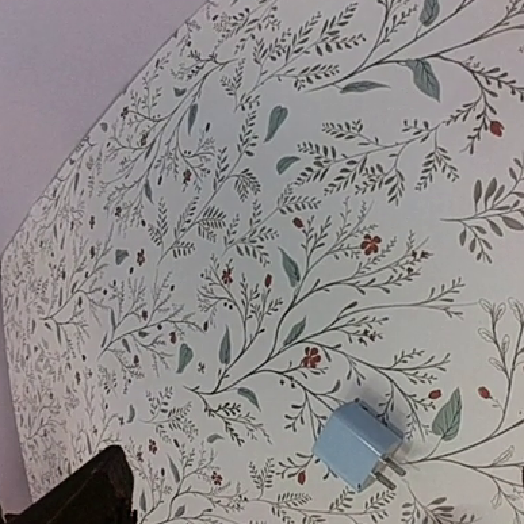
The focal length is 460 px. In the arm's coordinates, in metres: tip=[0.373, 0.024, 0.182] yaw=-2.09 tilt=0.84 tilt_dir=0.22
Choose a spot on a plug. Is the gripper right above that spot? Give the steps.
Plug: pixel (355, 446)
Going straight down, the gripper lands at: (519, 368)
Offset right in the image ≈ -0.092 m
Offset up in the image ≈ -0.047 m
Image right, in the arm's axes = (cos(yaw), sin(yaw)) = (cos(-2.09), sin(-2.09)) = (-0.496, -0.868)
Image up, in the arm's axes = (-sin(yaw), cos(yaw)) = (0.868, -0.496)
Move = offset right × image right + offset up × image up = -0.092 × (-0.496, -0.868) + (-0.047) × (0.868, -0.496) = (0.005, 0.103) m
New position = tip + move = (0.373, 0.024) + (0.005, 0.103) = (0.378, 0.127) m
Length of the move = √(0.005² + 0.103²) = 0.103 m
Lined up (within 0.02 m)? 0.103 ≥ 0.02, so no
